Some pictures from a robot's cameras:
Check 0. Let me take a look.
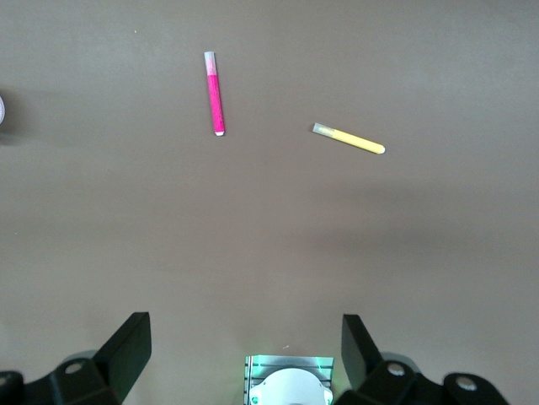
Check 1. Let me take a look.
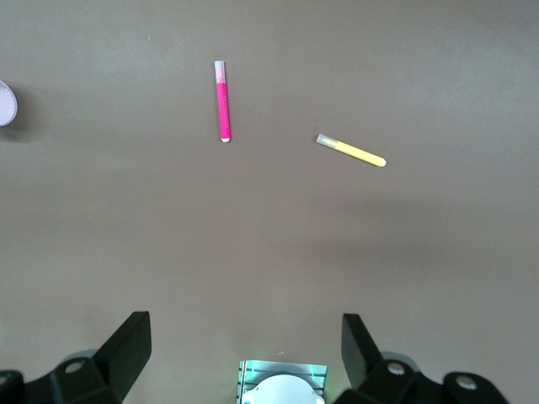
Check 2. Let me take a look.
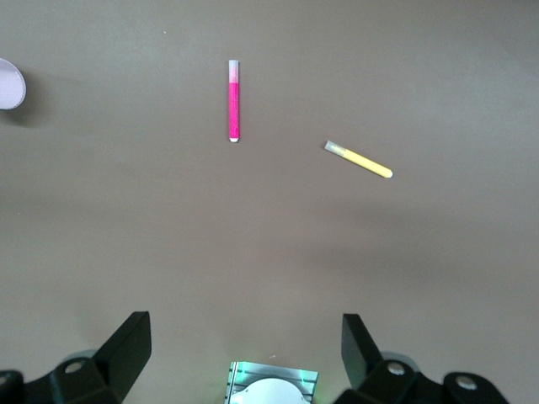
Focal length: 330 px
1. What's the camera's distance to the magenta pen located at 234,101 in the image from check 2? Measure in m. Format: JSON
{"answer_m": 0.549}
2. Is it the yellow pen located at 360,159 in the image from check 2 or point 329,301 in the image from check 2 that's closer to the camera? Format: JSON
{"answer": "yellow pen located at 360,159 in the image from check 2"}
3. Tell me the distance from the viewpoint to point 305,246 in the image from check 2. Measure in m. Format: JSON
{"answer_m": 0.633}
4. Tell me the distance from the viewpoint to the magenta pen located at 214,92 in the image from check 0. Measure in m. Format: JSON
{"answer_m": 0.537}
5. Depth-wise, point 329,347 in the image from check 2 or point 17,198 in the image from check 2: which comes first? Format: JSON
{"answer": "point 17,198 in the image from check 2"}
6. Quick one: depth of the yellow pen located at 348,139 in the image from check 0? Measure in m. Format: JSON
{"answer_m": 0.566}
